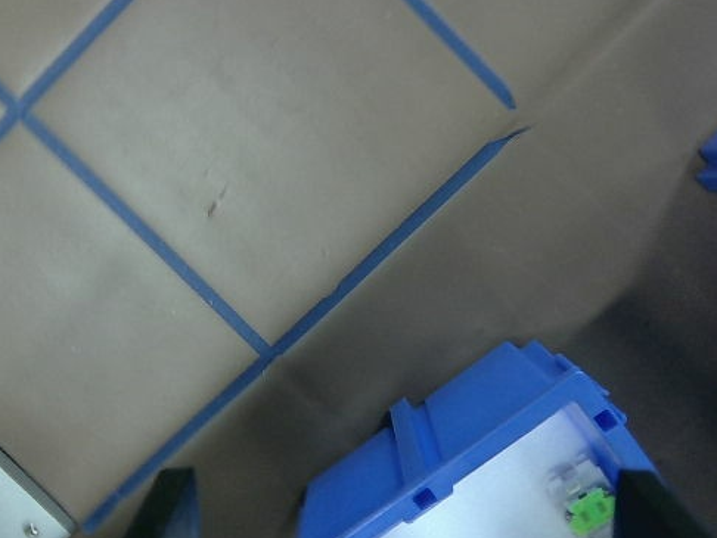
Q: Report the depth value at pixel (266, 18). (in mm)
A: 441 mm.
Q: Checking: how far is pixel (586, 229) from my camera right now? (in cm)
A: 46.0 cm.
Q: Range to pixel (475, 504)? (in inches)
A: 18.2 in.
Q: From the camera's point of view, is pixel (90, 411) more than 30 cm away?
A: Yep.
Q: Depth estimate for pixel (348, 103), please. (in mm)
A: 448 mm.
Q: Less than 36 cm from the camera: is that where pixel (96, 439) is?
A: Nope.
